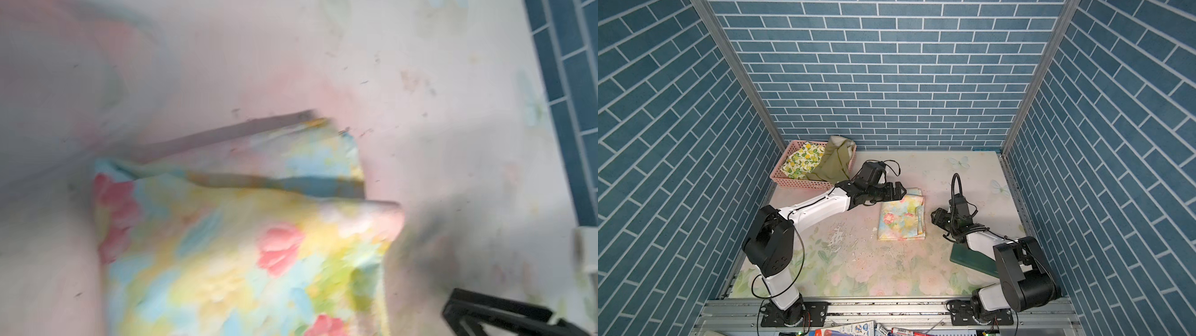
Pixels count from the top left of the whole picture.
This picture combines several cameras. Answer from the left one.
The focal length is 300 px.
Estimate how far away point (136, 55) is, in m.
0.191
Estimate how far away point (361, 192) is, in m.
0.244
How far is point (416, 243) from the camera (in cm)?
29.6
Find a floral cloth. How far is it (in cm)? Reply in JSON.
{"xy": [243, 264], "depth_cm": 16.9}
